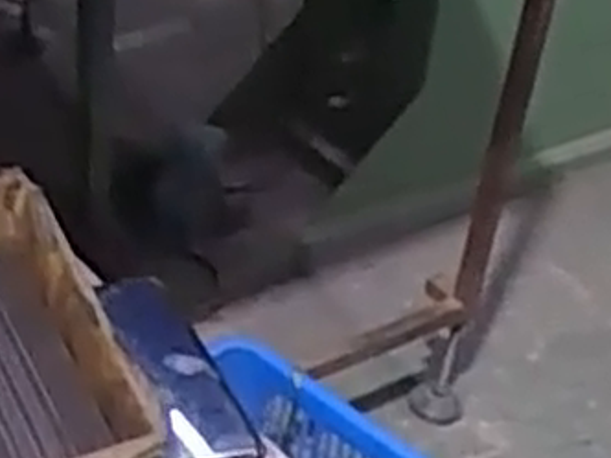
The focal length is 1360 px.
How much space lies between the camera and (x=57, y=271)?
29.37 inches

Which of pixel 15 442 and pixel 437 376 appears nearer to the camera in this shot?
pixel 15 442

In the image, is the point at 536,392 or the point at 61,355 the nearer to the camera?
the point at 61,355

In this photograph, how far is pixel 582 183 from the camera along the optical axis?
2377mm

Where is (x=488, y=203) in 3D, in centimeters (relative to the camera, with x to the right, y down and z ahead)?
(24.2, -3.4, 182.6)

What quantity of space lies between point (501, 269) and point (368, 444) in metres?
0.872

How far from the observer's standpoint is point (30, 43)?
8.699 feet

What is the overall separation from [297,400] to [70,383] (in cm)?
72.6

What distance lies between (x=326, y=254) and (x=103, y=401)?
4.921 ft

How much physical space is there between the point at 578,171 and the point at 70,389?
1796 mm

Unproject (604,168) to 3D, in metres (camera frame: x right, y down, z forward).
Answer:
(0.518, -0.104, 2.407)

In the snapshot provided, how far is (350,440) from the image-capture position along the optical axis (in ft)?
4.589

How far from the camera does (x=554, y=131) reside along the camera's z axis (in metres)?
2.568

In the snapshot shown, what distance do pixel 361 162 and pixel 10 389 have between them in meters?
1.597

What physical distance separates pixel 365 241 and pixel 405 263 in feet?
0.420

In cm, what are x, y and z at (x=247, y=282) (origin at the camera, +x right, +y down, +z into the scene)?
(-9.6, 8.8, 223.5)

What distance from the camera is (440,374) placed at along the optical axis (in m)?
1.908

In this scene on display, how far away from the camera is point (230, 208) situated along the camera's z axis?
223.6 centimetres

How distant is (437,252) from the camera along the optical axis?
2.113m

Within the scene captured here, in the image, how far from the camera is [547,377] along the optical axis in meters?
1.946

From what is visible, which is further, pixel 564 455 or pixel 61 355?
pixel 564 455
